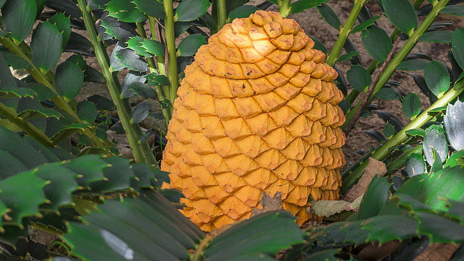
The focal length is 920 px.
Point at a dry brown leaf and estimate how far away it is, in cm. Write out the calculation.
Position in the image: (352, 193)
Edges: (320, 218), (384, 165)
Size in pixels = √((384 − 320)² + (218 − 165)²) = 83 px
True size ≈ 12.9 cm
Distance from the camera = focal length × true size ÷ size in pixels = 920 × 12.9 ÷ 83 = 143.0 cm
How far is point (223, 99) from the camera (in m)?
1.343
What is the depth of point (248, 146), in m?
1.342
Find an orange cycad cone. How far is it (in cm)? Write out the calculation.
Position in the image: (256, 122)
Edges: (224, 225), (287, 20)
Size in pixels = √((287 − 224)² + (225 − 20)²) = 214 px
True size ≈ 31.6 cm
Distance from the camera = focal length × true size ÷ size in pixels = 920 × 31.6 ÷ 214 = 135.9 cm
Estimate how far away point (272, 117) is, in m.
1.347
